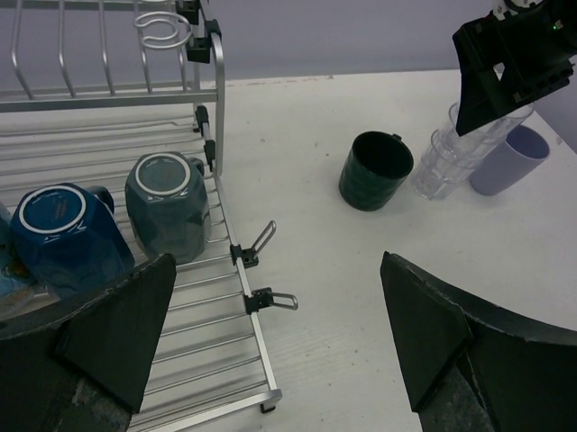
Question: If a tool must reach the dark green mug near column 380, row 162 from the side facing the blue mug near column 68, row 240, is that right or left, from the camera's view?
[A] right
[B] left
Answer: [B]

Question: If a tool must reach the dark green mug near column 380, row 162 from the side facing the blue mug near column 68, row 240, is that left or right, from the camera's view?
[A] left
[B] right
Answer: [A]

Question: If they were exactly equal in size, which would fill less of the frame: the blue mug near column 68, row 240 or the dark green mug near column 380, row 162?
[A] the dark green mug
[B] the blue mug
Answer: [A]

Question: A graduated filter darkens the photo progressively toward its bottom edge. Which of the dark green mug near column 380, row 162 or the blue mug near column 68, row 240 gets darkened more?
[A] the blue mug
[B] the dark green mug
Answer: [A]

